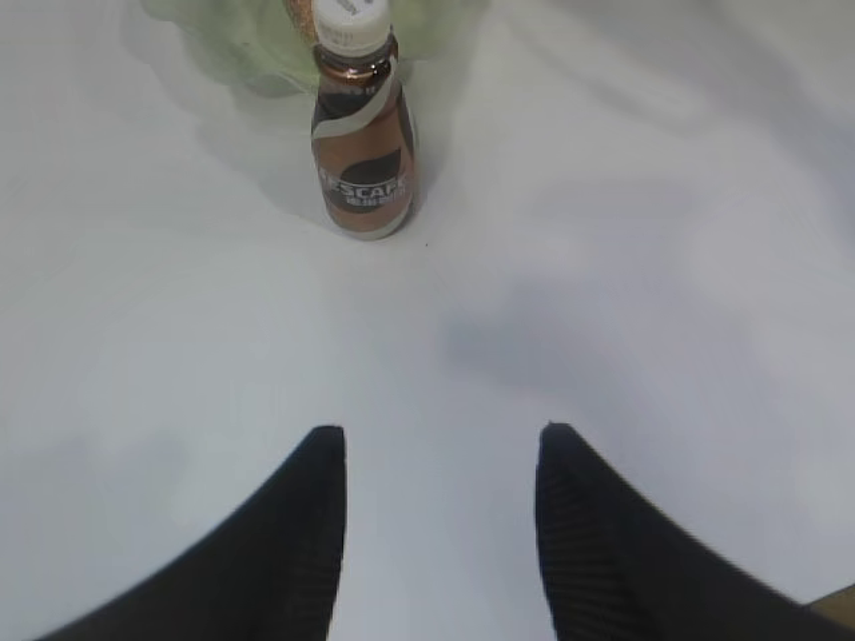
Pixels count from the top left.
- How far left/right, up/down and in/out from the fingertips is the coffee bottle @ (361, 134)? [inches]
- Left: 1.4 in / up: 1.3 in / forward: 8.7 in
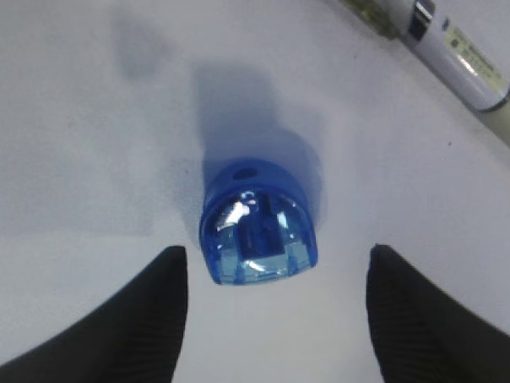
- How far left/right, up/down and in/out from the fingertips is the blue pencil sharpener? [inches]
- Left: 0.3 in / up: 0.4 in / forward: 0.4 in
